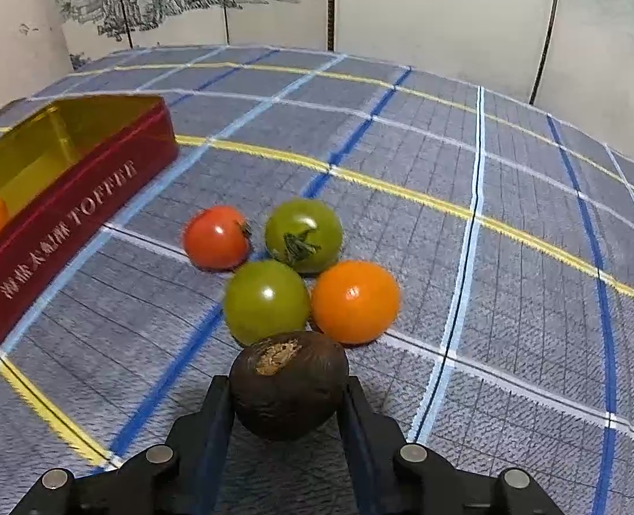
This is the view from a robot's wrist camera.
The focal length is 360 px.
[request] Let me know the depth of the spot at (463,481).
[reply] 6.6 cm
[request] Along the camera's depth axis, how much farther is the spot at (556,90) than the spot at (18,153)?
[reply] 35.3 cm
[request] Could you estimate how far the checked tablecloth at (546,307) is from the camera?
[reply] 17.1 cm
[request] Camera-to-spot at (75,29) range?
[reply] 114.1 cm
